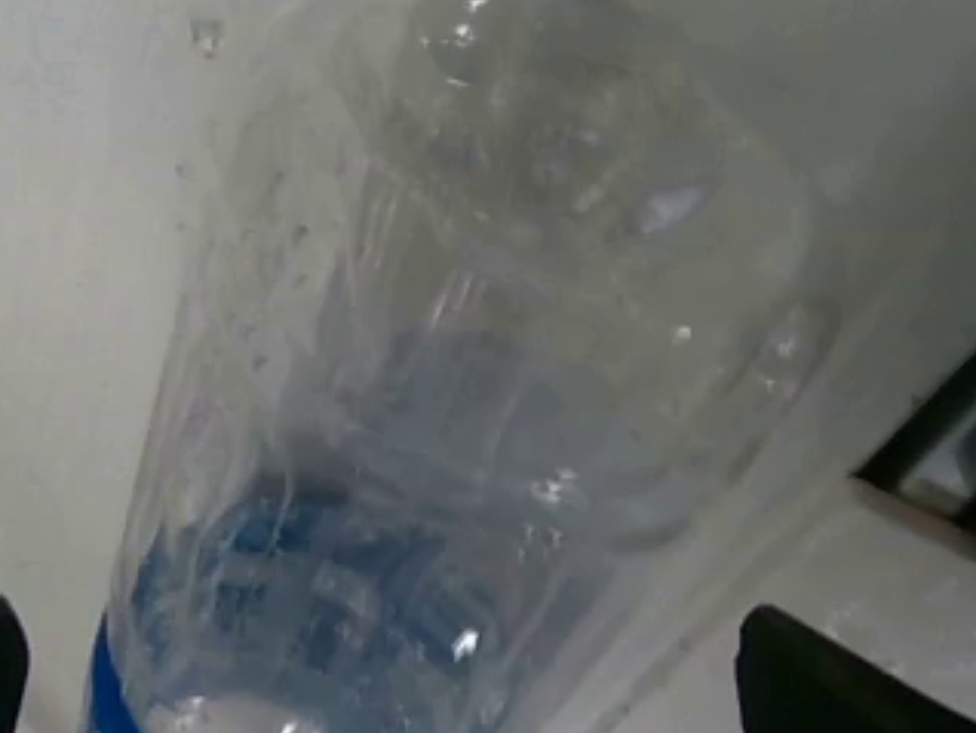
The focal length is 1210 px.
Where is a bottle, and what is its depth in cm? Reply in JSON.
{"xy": [504, 311], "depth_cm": 16.6}
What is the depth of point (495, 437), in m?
0.180
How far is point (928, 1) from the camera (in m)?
0.127
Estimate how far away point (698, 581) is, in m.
0.195
